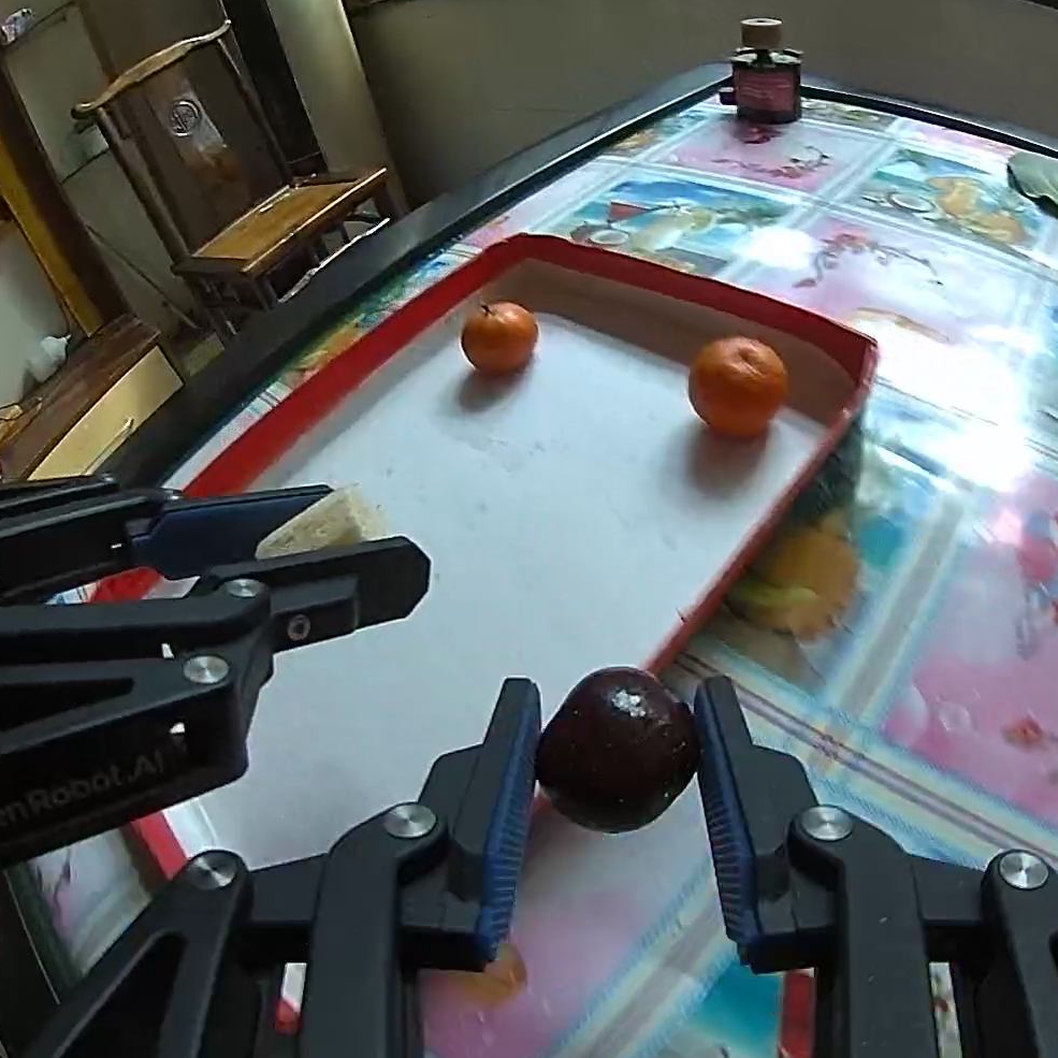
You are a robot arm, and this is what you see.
Measure the width of the dark plum near (617,762) from the image. approximately 2.5 cm
Kindly provide the distance between the dark plum near (617,762) and the small jar near (764,78). approximately 54.0 cm
I want the one farther from the camera, the dark plum near (617,762) or the wooden chair near (265,223). the wooden chair
At what distance from the camera does the small jar near (764,78) appear? approximately 43.6 cm
